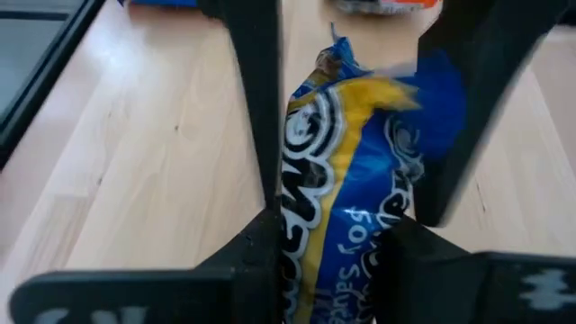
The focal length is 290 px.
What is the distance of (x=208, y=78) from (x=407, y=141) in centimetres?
24.6

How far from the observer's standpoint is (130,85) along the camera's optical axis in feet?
0.934

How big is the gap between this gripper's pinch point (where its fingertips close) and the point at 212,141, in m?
0.164

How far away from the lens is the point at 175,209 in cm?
22.3

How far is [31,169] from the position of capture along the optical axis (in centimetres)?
24.4

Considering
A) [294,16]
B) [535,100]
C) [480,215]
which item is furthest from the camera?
[294,16]

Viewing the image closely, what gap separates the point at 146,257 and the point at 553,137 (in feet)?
1.097

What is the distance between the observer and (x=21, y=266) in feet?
0.678

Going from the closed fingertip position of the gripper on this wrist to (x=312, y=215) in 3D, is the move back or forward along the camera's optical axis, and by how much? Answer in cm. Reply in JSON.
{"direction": "back", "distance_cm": 3.6}

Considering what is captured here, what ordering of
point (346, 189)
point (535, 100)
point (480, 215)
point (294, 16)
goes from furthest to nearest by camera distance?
point (294, 16) → point (535, 100) → point (480, 215) → point (346, 189)

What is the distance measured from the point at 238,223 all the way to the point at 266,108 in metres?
0.153

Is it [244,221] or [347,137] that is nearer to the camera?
[347,137]

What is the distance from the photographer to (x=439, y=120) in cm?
7.7

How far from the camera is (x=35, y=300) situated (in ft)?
0.114

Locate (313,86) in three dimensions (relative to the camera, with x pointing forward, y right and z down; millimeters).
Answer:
(80, 7, -20)

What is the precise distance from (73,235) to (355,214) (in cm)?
23.2

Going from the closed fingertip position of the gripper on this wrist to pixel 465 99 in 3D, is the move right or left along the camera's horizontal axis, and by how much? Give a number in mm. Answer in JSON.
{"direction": "right", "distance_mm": 37}

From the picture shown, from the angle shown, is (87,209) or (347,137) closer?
(347,137)

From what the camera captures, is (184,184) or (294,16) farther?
(294,16)

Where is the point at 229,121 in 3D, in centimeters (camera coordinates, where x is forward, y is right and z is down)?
(26.0, -5.1, -3.6)

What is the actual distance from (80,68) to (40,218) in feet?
0.525

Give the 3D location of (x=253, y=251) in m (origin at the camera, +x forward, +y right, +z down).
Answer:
(0.065, -0.008, 0.020)

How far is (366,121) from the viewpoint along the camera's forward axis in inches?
2.89

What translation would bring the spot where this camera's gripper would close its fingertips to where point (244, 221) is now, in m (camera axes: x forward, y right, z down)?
(0.107, -0.042, 0.026)

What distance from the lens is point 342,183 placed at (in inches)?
2.81

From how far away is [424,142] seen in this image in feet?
0.258
